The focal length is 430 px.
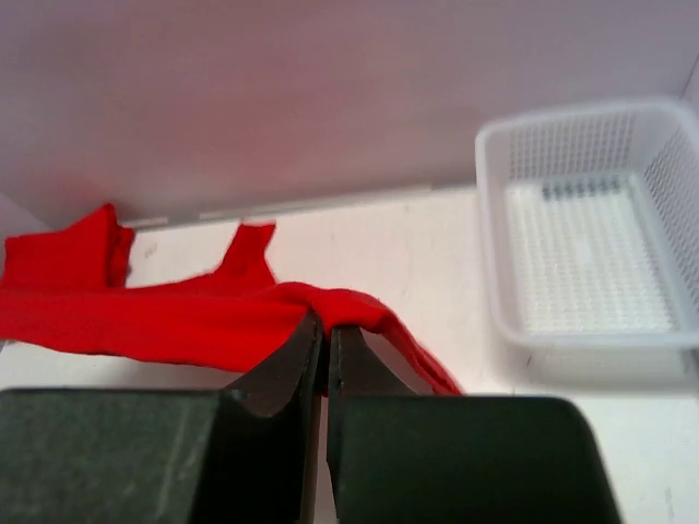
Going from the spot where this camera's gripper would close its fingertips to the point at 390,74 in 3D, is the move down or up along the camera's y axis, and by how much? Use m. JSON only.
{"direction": "up", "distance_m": 0.279}

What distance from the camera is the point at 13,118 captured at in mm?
696

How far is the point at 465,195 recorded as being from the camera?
2.304 feet

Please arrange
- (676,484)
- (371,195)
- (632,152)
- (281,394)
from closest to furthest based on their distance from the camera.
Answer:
(281,394) < (676,484) < (632,152) < (371,195)

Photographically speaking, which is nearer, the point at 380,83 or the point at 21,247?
the point at 380,83

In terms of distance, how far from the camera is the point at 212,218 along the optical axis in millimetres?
860

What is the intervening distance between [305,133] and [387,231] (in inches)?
8.03

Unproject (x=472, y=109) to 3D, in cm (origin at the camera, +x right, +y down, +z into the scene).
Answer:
(17.5, -22.8, 61.0)

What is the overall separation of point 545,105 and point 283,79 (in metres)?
0.368

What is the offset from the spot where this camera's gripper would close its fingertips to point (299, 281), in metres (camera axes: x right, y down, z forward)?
(-0.075, 0.004, 0.551)

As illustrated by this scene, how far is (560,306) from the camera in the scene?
1.824ft

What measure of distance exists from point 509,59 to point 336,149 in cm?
28.1

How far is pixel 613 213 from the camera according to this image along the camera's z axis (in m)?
0.609

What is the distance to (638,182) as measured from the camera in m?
0.618

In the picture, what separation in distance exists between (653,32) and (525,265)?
0.314 m

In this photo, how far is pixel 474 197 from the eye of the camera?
696 millimetres

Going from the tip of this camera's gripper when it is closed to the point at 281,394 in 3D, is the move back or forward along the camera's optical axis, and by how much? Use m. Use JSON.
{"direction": "back", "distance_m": 0.076}

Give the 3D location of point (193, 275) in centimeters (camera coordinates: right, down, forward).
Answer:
(-28.3, 1.3, 77.5)

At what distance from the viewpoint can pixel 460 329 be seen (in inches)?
22.81

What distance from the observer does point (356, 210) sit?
2.469ft

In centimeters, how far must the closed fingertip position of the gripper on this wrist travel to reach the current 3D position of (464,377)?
43.9

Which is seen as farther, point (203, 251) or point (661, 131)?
point (203, 251)

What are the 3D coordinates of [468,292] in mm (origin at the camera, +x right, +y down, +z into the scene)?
(168, 33, 607)

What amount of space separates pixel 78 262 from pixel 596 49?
893 millimetres

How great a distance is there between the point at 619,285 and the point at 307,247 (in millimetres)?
466

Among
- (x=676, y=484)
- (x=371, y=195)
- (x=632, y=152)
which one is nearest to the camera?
(x=676, y=484)
